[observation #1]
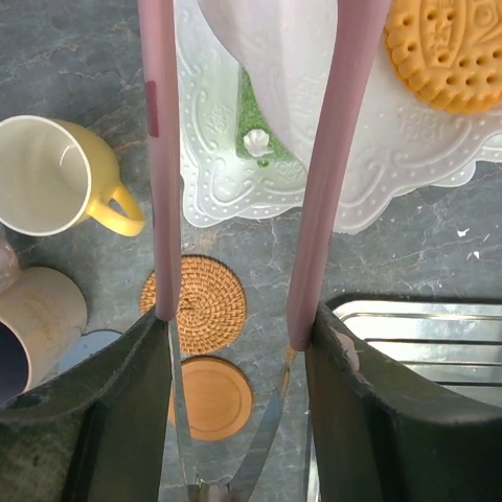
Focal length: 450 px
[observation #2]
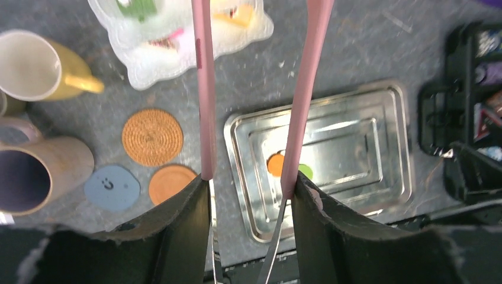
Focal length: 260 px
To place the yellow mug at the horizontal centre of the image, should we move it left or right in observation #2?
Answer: Right
